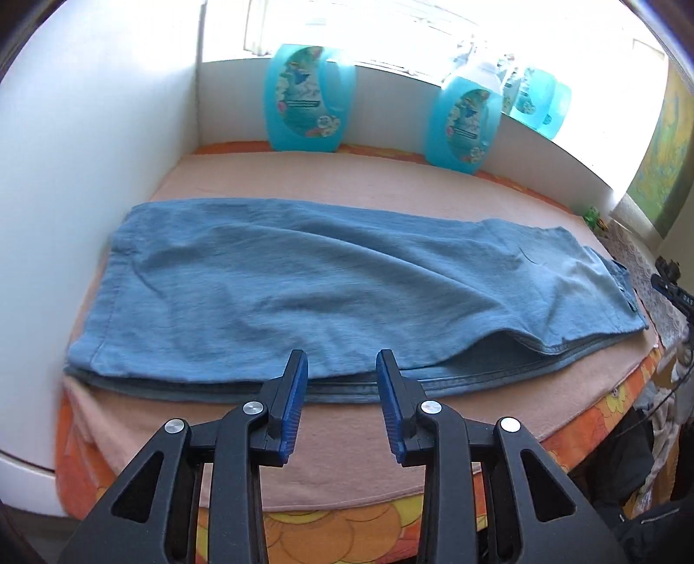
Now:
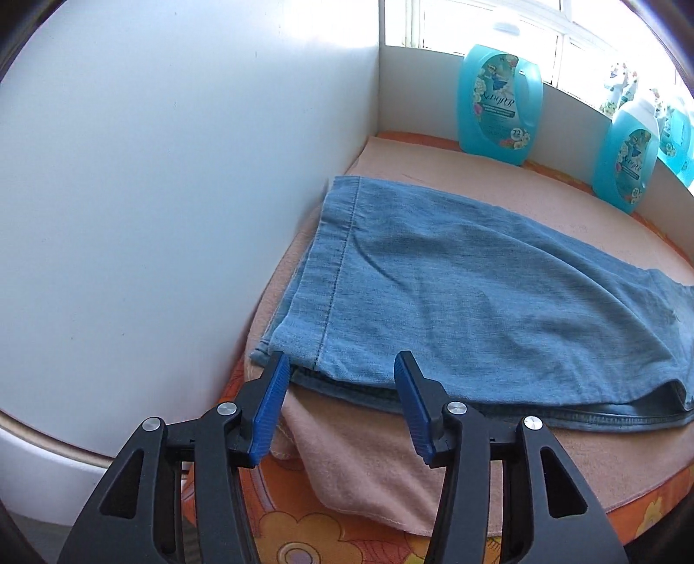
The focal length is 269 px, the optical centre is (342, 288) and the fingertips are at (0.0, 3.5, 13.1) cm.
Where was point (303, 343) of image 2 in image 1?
[85, 352]
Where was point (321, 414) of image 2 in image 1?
[108, 405]
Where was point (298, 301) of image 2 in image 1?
[90, 322]
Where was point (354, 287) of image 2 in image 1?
[125, 303]
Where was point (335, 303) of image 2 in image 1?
[113, 318]
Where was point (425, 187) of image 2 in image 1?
[201, 199]
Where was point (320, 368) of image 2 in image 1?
[93, 368]
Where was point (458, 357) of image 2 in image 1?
[193, 346]
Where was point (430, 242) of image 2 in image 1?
[186, 250]
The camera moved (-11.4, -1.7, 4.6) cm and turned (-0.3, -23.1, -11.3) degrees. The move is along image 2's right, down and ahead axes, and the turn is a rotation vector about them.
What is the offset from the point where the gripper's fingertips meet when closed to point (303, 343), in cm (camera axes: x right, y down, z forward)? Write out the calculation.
Same point in image 1: (85, 352)
Lens distortion: too large to triangulate
Estimated depth ≈ 16.4 cm
Right of the camera = (x - centre x) * depth / focal length = (303 - 342) * 16.4 / 269 = -2.4 cm
Down from the camera = (y - centre y) * depth / focal length = (343 - 288) * 16.4 / 269 = 3.4 cm
From the fingertips = (right, down, depth) - fingertips = (-2.4, 3.4, 16.4) - (0.0, 3.5, 13.1) = (-2.4, -0.1, 3.3) cm
Between the fingers? no
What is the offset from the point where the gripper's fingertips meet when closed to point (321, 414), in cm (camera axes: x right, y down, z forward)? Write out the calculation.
Same point in image 1: (108, 405)
Lens distortion: too large to triangulate
Estimated depth ≈ 14.3 cm
Right of the camera ≈ -1.2 cm
Down from the camera ≈ 7.3 cm
From the fingertips = (right, down, depth) - fingertips = (-1.2, 7.3, 14.3) - (0.0, 3.5, 13.1) = (-1.2, 3.8, 1.2) cm
Between the fingers? no
